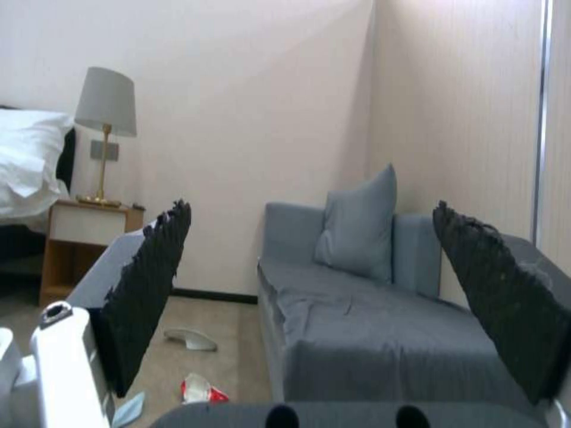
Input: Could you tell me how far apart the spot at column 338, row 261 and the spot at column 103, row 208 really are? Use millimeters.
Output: They're about 1355 millimeters apart.
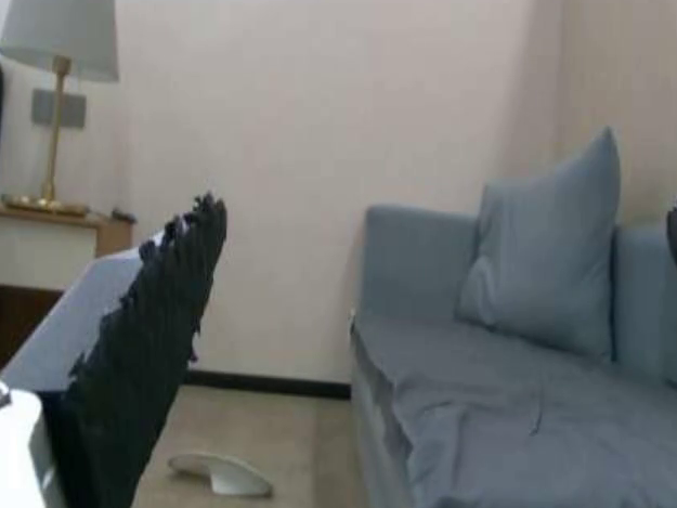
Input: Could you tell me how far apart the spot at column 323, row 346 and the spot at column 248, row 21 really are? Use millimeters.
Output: They're about 984 millimeters apart.
